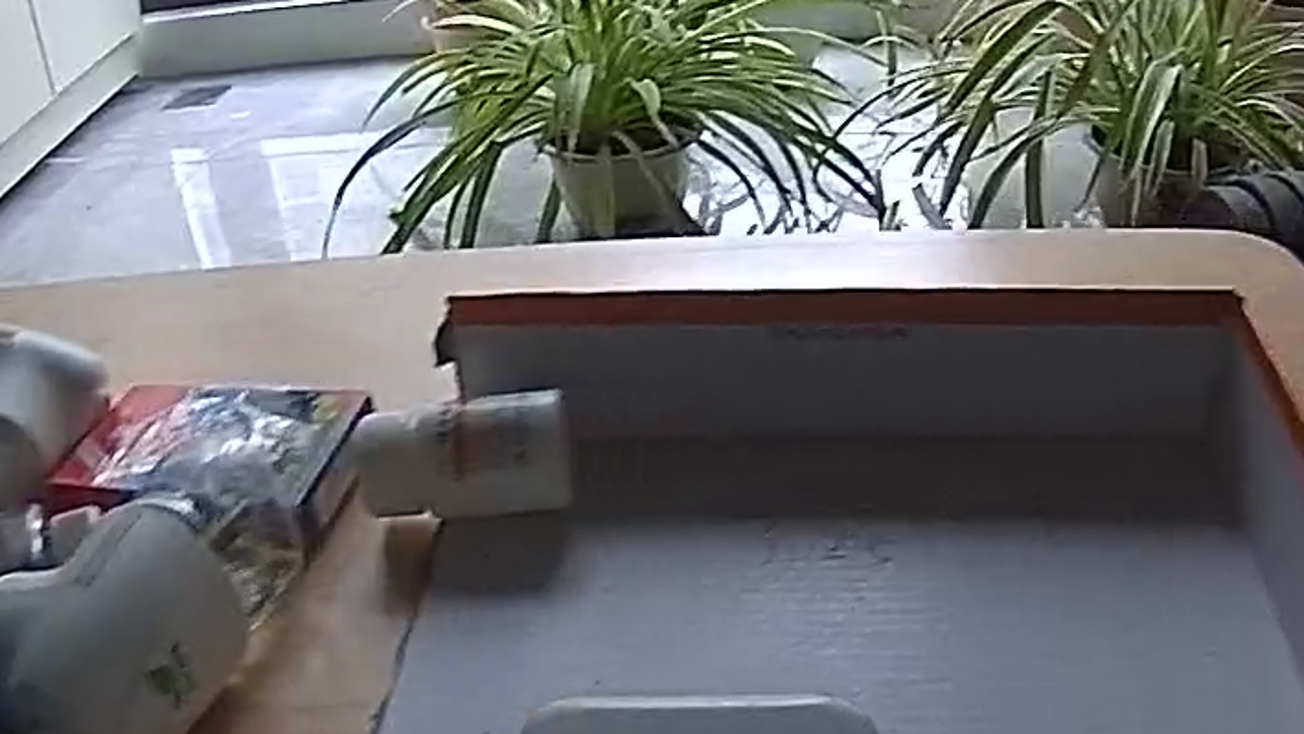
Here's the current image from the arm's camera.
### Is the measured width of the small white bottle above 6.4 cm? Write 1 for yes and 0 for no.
0

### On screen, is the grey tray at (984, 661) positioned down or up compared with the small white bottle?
down

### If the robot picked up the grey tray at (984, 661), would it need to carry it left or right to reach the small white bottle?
left

